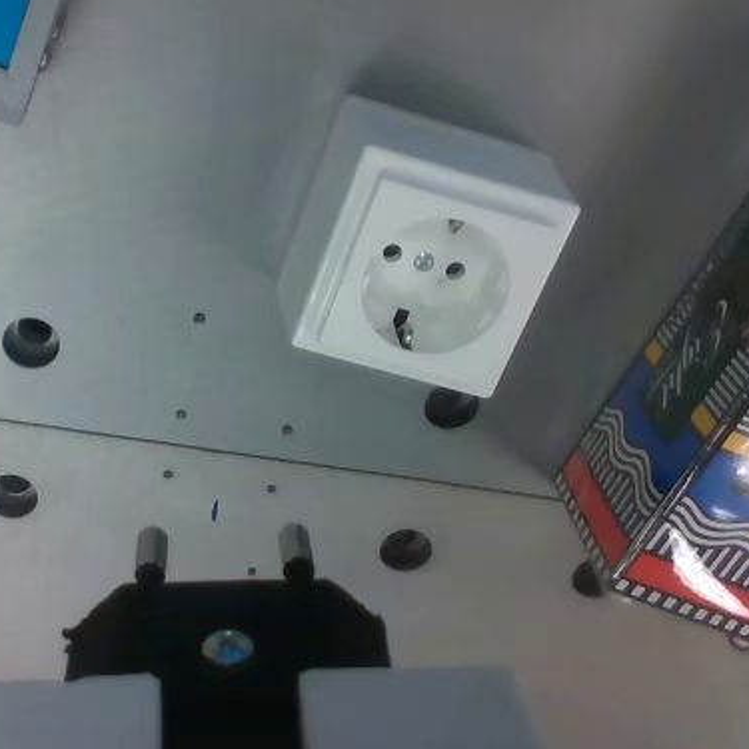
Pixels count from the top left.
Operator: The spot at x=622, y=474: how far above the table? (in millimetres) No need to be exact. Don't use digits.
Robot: thirty-three millimetres
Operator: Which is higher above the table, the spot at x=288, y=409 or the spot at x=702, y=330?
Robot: the spot at x=702, y=330
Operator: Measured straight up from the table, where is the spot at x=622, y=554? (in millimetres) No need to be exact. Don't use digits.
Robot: fifty-seven millimetres
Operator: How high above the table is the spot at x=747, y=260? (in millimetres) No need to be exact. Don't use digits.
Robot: twenty-two millimetres
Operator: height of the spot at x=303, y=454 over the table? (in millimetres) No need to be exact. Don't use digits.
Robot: zero millimetres
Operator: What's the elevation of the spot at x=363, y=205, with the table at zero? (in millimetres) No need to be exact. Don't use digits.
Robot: forty-six millimetres
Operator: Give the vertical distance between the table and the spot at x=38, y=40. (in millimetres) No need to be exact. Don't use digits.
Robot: thirty-eight millimetres
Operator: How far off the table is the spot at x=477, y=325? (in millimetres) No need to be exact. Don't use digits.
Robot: forty-six millimetres
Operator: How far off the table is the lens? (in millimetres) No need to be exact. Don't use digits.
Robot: three hundred forty-two millimetres
